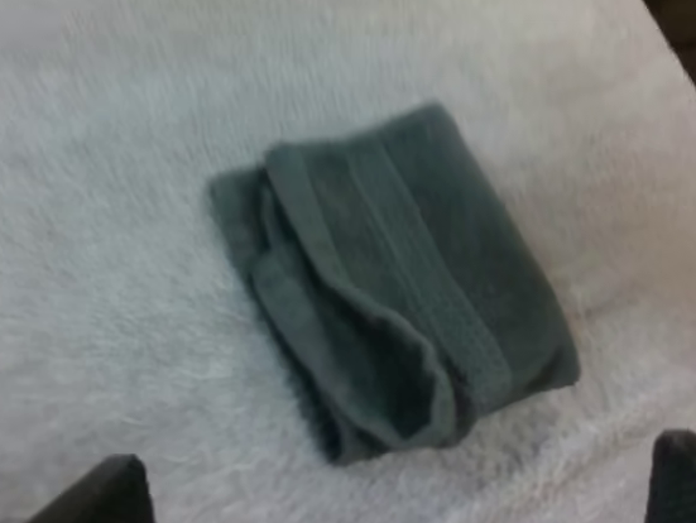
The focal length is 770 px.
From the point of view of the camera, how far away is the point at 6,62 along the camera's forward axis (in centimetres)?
32.7

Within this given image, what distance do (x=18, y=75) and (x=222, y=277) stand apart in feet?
0.388

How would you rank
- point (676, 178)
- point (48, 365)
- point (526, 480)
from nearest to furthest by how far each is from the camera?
point (48, 365)
point (526, 480)
point (676, 178)

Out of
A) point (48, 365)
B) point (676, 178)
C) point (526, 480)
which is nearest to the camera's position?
point (48, 365)

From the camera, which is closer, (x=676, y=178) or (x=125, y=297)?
(x=125, y=297)

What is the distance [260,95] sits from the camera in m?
0.387

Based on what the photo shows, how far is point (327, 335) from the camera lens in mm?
333

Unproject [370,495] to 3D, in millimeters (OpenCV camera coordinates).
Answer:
(10, 100, 327)

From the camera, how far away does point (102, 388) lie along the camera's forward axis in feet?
0.953

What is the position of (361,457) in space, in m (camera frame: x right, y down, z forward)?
(0.006, 0.084, 0.326)

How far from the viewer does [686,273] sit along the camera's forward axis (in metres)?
0.505

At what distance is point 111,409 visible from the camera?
0.289 metres

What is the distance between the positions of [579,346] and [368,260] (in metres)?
0.146

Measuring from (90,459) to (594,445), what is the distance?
0.843ft

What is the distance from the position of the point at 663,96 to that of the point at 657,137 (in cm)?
4.4

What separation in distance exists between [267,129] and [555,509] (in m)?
0.234

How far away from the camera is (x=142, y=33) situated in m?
0.367

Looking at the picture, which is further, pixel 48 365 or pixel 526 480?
pixel 526 480

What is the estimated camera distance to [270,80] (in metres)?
0.395

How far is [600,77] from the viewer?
54.5 cm

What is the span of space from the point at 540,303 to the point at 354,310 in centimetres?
10.8

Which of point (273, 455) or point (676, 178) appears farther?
point (676, 178)

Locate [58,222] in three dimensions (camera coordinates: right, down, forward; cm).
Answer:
(-11.4, -1.5, 30.9)
